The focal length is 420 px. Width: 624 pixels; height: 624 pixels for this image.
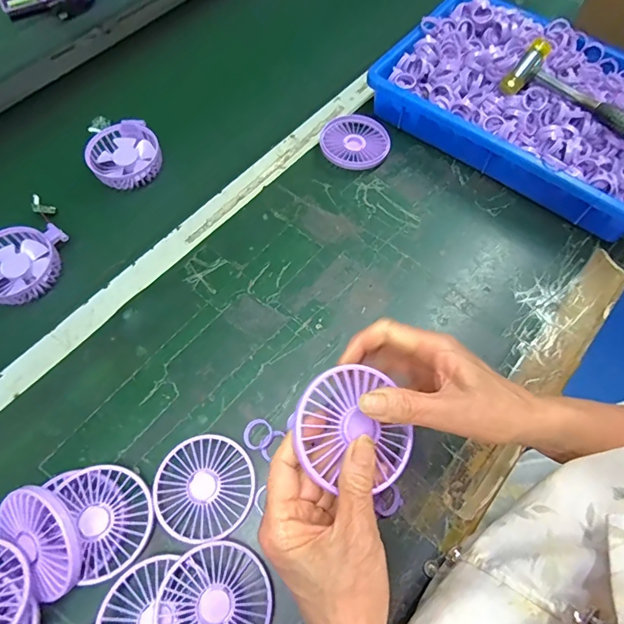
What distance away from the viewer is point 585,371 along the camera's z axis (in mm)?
1026

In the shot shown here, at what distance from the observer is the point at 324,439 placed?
284 mm

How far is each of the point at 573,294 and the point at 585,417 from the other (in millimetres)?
220

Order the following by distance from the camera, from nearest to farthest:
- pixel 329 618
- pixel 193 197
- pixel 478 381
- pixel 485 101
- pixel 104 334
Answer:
pixel 329 618 < pixel 478 381 < pixel 104 334 < pixel 485 101 < pixel 193 197

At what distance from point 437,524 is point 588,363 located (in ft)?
2.821

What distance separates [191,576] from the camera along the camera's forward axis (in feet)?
1.095

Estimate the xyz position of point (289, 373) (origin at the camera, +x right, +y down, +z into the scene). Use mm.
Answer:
(-23, 62, 426)

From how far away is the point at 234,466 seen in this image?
38.1 centimetres

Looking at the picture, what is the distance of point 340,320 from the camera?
1.473 ft

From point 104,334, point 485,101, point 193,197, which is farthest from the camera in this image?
point 193,197

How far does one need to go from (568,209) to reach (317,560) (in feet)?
1.501

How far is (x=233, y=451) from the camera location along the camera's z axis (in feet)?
1.268

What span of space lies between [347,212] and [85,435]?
0.362 metres

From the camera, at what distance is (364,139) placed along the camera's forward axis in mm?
541

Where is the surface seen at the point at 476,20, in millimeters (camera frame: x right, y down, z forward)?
(218, -386, 555)

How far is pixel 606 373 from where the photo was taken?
3.286 feet

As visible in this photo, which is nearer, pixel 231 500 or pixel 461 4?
pixel 231 500

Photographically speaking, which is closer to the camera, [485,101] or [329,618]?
[329,618]

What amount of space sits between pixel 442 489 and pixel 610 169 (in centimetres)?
38.8

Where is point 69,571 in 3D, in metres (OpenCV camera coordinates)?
(-0.180, 0.192, 0.317)

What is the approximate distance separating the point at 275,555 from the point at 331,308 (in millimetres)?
256

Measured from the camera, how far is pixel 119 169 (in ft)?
1.780

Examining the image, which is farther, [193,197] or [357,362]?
[193,197]
